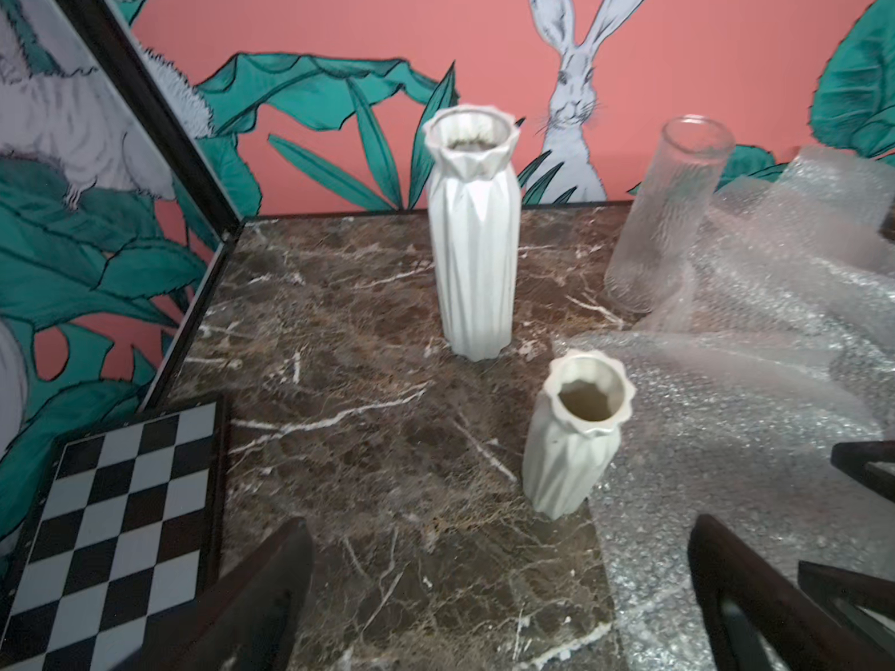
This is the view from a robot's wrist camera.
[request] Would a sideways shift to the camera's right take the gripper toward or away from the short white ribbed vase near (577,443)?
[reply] Toward.
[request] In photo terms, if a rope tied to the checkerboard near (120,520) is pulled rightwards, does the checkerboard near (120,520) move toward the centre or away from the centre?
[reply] Toward the centre.
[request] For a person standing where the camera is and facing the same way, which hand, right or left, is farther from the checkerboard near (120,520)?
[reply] Right.
